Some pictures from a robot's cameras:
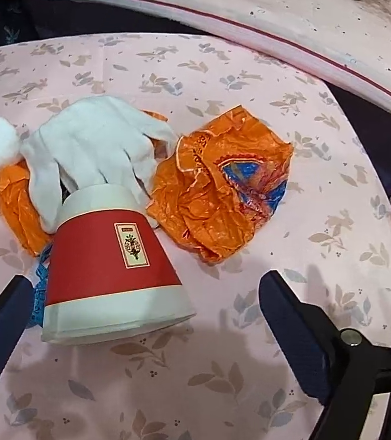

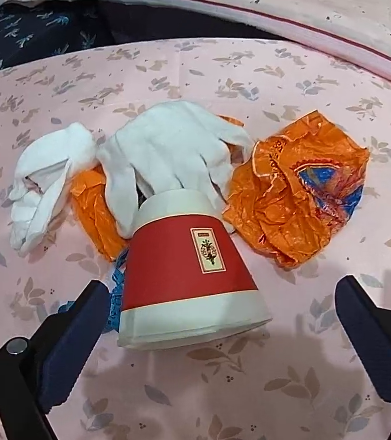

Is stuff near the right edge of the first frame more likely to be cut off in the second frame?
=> yes
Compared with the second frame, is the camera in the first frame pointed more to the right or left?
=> right
